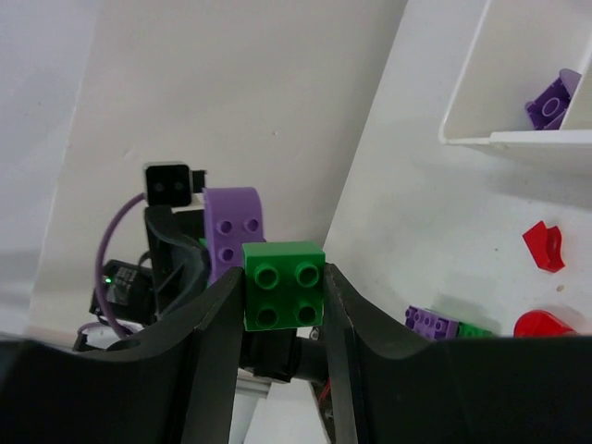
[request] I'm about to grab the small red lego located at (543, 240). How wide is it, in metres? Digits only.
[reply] 0.022
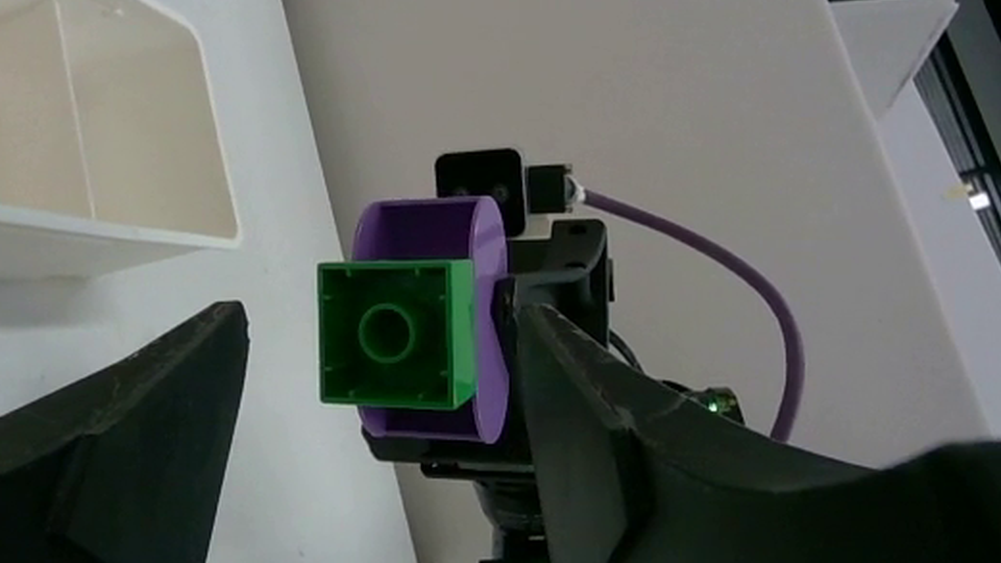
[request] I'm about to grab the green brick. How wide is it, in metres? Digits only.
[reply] 0.035
